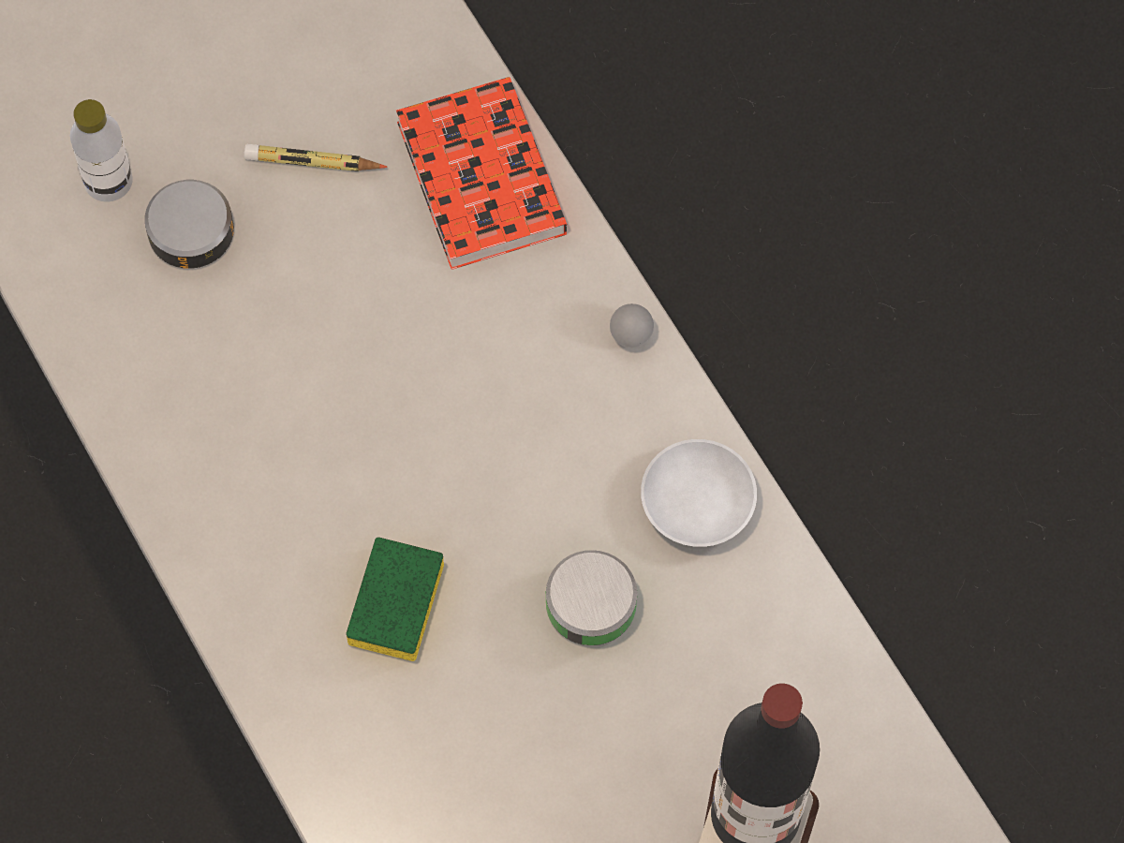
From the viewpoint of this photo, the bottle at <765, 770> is 2.3 metres away.
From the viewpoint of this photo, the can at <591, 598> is 2.7 metres away.
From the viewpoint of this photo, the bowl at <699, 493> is 2.8 metres away.
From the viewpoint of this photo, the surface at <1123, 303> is 3.6 metres away.
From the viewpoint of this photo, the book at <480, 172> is 2.9 metres away.
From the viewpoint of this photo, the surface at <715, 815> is 2.5 metres away.
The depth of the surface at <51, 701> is 3.4 metres.
